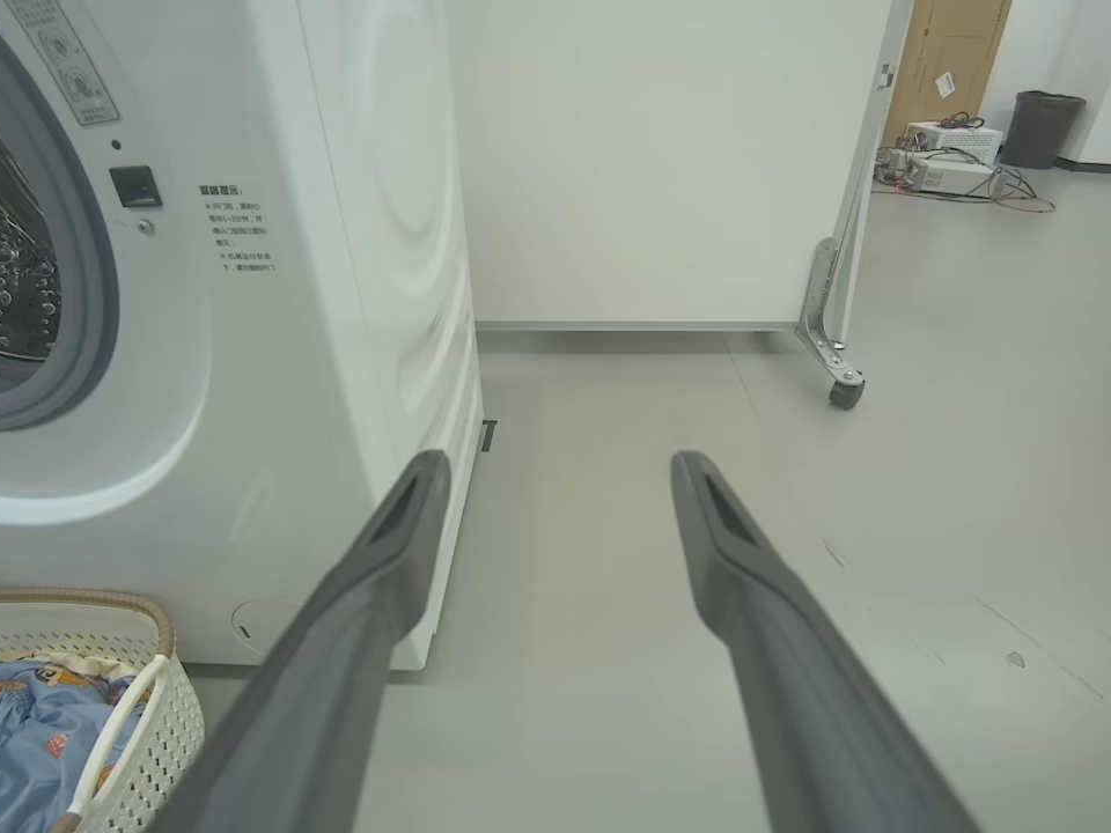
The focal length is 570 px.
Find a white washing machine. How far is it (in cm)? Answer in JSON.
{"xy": [139, 343], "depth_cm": 36.7}
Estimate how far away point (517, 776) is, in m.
0.510
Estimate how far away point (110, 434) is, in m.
0.414
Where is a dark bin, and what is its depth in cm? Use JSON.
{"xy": [1044, 113], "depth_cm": 233.1}
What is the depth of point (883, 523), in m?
0.741
